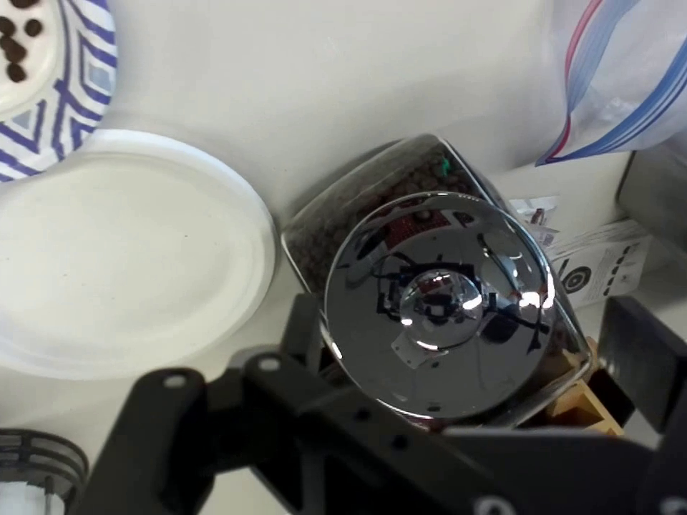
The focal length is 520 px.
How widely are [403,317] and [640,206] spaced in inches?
14.62

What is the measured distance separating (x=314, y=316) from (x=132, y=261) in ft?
0.949

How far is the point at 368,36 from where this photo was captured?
1.122 feet

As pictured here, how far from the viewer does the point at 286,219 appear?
41.7 cm

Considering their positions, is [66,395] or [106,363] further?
[66,395]

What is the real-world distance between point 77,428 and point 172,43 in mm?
368

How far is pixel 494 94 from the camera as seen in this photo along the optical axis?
406 millimetres

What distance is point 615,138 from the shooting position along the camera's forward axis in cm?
36.6

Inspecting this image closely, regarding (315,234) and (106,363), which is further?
(106,363)

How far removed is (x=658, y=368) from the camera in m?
0.126

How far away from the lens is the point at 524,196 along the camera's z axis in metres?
0.494

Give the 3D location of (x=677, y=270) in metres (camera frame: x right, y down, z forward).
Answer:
(0.437, 0.017, 0.674)

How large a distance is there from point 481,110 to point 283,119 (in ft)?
0.523

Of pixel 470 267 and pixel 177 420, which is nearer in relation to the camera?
pixel 177 420

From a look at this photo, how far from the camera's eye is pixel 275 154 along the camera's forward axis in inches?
14.77

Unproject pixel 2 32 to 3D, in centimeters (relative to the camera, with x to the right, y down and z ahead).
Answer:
(-17.1, -11.3, 27.0)

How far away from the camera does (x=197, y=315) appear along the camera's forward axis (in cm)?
44.1

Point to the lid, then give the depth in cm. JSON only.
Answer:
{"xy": [367, 343], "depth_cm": 29.3}
